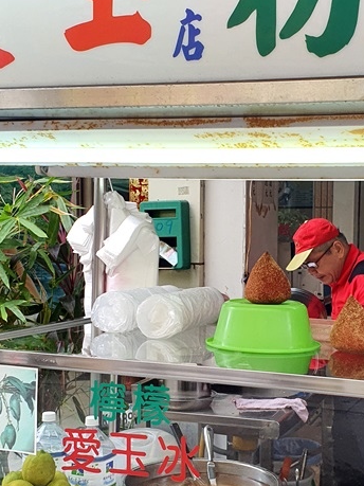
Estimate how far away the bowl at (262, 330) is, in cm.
177.0
